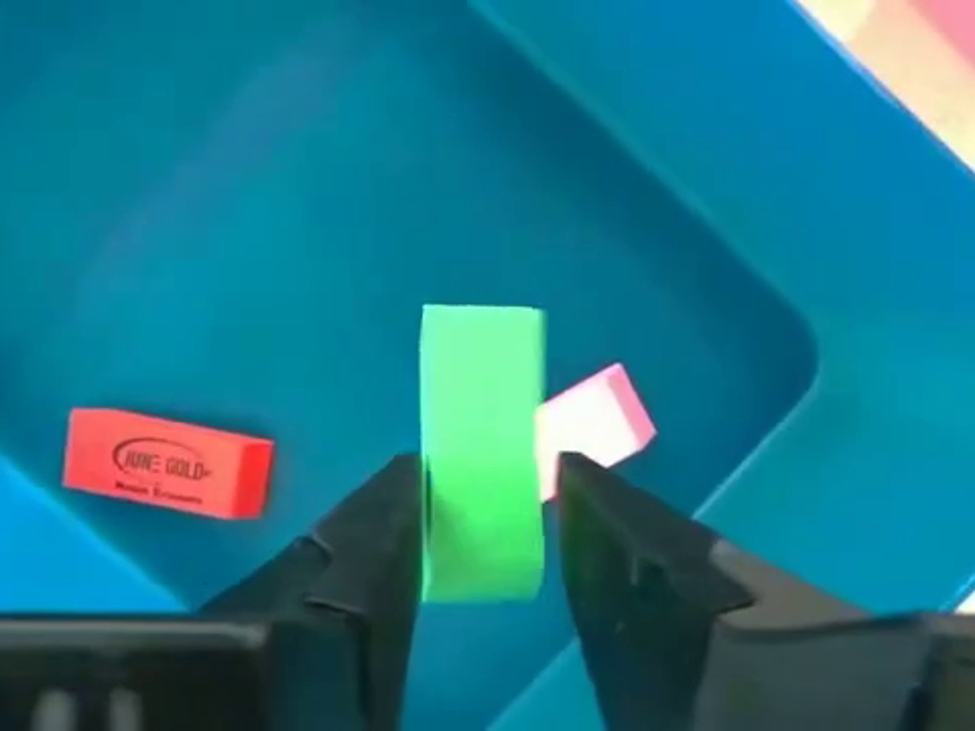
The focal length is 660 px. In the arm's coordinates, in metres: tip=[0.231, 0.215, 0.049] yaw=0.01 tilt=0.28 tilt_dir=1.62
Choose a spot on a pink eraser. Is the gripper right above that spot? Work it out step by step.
Pink eraser: at (590, 423)
Where the gripper would land: (500, 486)
Gap right in the image ≈ 0.026 m
Gap up in the image ≈ 0.003 m
Image right, in the arm's axes = (cos(yaw), sin(yaw)) = (cos(0.01), sin(0.01)) = (1.000, 0.010)
Image up, in the arm's axes = (-sin(yaw), cos(yaw)) = (-0.010, 1.000)
Move = gap right * image right + gap up * image up = 0.026 * (1.000, 0.010) + 0.003 * (-0.010, 1.000) = (0.026, 0.003) m
Target = tip + move = (0.231, 0.215) + (0.026, 0.003) = (0.257, 0.218) m
Length of the move = sqrt(0.026^2 + 0.003^2) = 0.026 m
Lined up (within 0.02 m)? 0.026 >= 0.02, so no
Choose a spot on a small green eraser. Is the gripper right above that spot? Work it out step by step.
Small green eraser: at (482, 342)
Where the gripper would land: (500, 486)
Gap right in the image ≈ -0.004 m
Gap up in the image ≈ 0.024 m
Image right, in the arm's axes = (cos(yaw), sin(yaw)) = (cos(0.01), sin(0.01)) = (1.000, 0.010)
Image up, in the arm's axes = (-sin(yaw), cos(yaw)) = (-0.010, 1.000)
Move = gap right * image right + gap up * image up = -0.004 * (1.000, 0.010) + 0.024 * (-0.010, 1.000) = (-0.004, 0.024) m
Target = tip + move = (0.231, 0.215) + (-0.004, 0.024) = (0.227, 0.239) m
Length of the move = sqrt((-0.004)^2 + 0.024^2) = 0.024 m
Lined up (within 0.02 m)? 0.024 >= 0.02, so no
